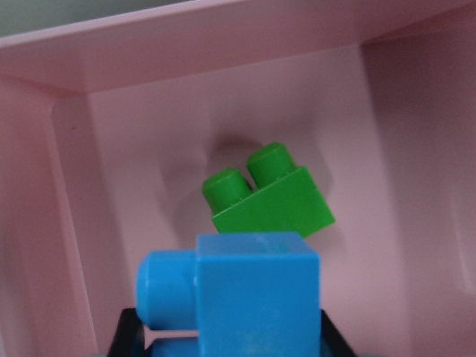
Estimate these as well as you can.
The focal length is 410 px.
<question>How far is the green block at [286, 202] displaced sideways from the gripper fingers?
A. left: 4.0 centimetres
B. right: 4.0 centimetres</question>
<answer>B</answer>
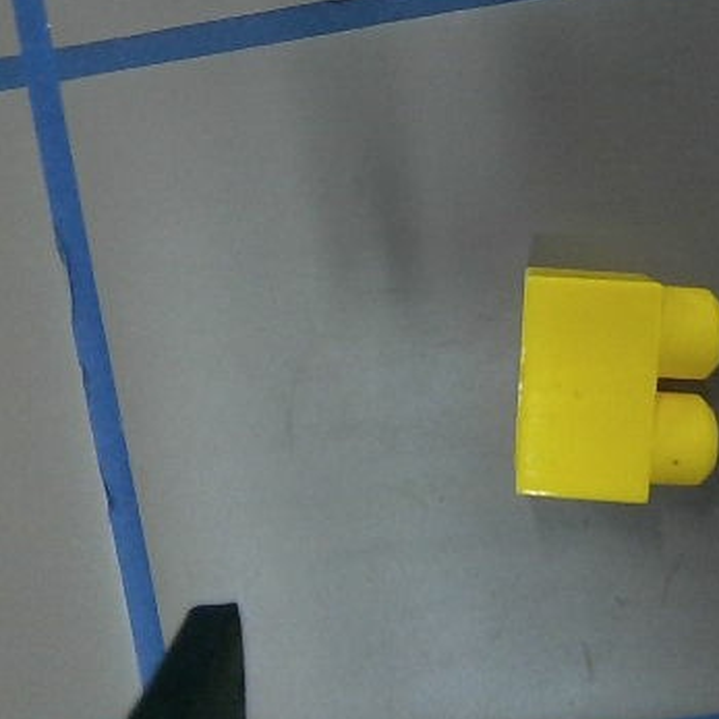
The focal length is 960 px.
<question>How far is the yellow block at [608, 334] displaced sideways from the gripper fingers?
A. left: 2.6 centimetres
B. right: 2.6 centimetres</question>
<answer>B</answer>
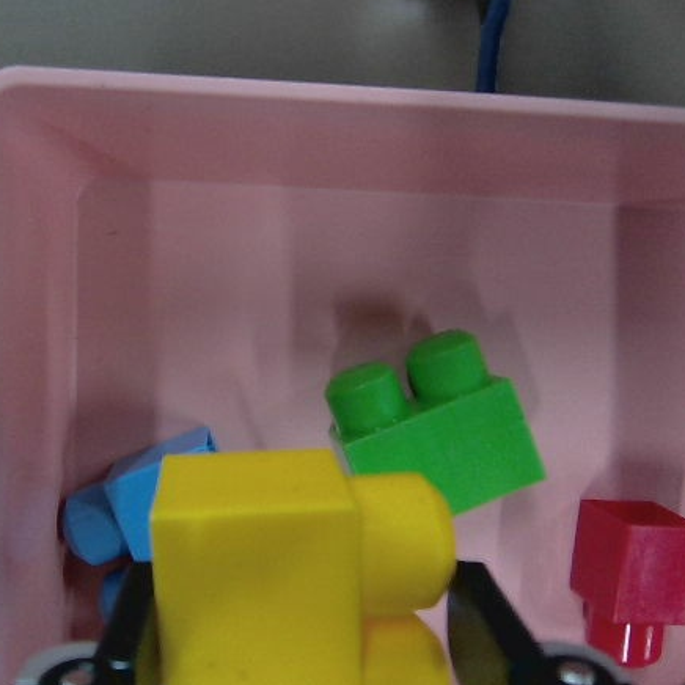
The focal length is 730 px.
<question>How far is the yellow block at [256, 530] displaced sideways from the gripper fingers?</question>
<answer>left: 1.3 centimetres</answer>
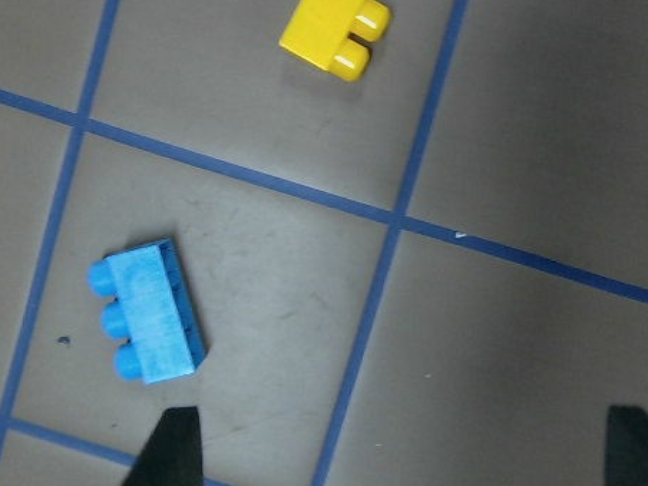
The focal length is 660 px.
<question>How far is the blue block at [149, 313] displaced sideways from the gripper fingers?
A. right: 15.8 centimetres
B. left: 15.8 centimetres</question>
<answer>B</answer>
